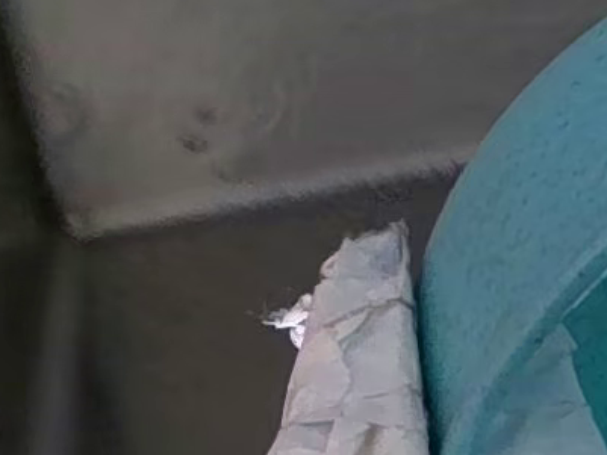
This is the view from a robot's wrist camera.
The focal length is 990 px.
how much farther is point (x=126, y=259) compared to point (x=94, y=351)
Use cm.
6.6

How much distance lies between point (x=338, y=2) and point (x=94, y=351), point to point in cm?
19.8

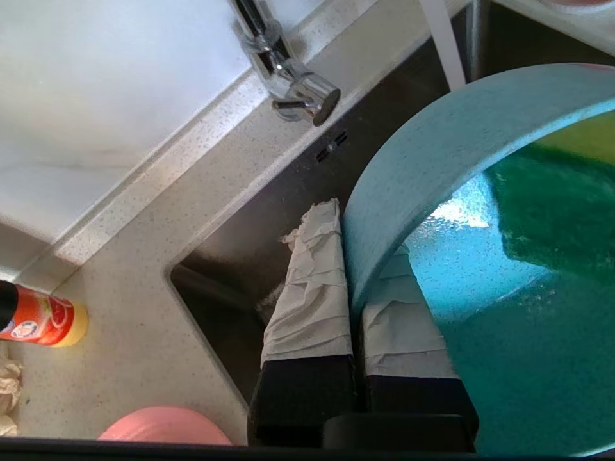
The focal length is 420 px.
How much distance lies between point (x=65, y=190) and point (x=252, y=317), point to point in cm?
30.3

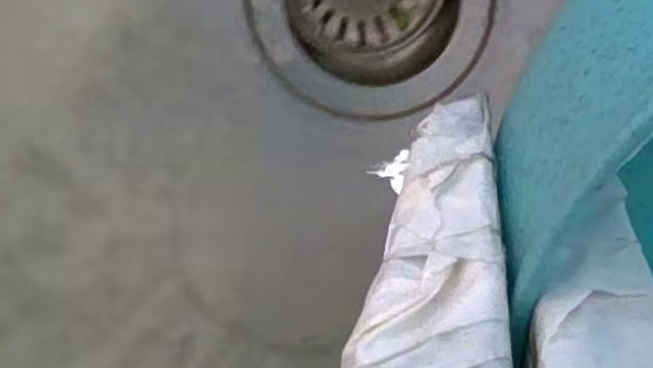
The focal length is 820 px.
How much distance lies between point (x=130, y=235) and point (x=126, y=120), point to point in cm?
5.1

